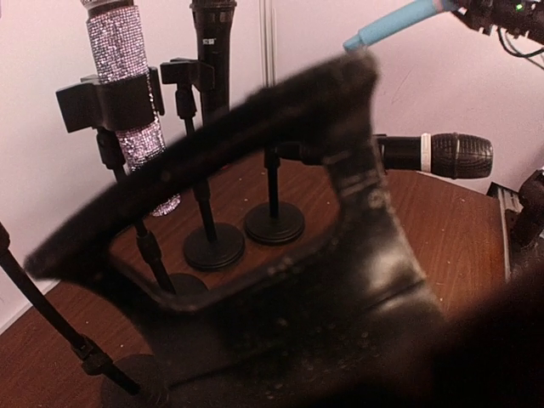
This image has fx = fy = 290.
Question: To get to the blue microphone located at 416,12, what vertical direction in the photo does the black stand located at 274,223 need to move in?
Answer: up

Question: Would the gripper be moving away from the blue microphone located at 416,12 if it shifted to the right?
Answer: no

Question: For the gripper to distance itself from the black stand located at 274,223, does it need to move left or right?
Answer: right

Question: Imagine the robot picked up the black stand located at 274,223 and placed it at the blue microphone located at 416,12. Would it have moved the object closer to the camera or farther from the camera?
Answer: closer

